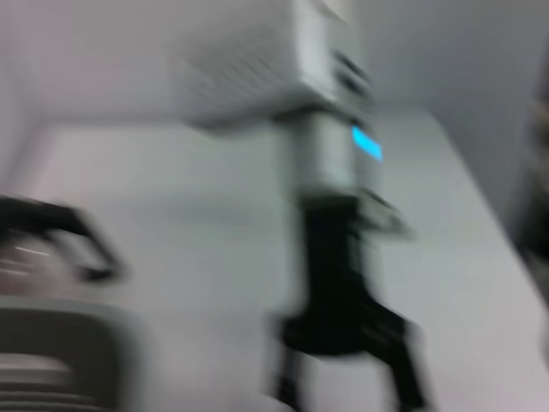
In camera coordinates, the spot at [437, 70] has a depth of 76 cm.
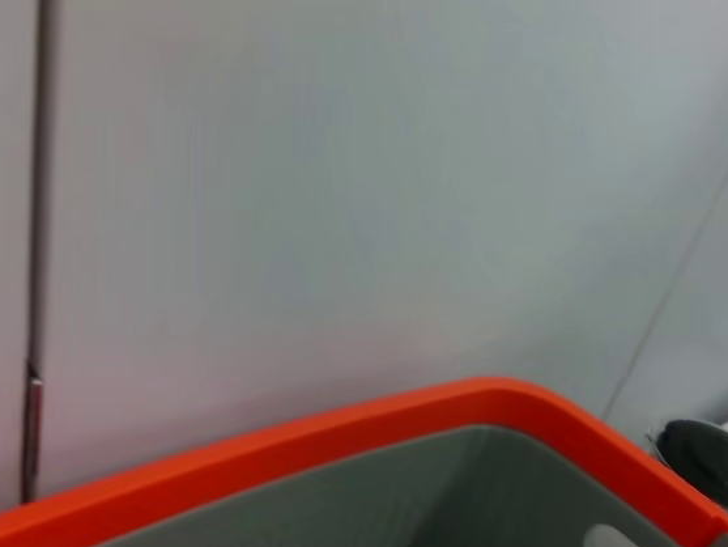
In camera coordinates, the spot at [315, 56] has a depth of 25 cm.
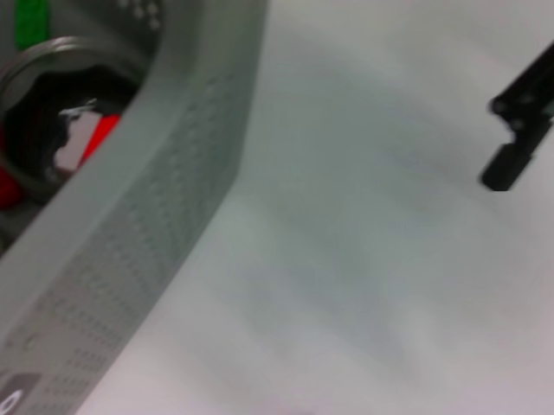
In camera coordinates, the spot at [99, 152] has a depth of 11 cm.
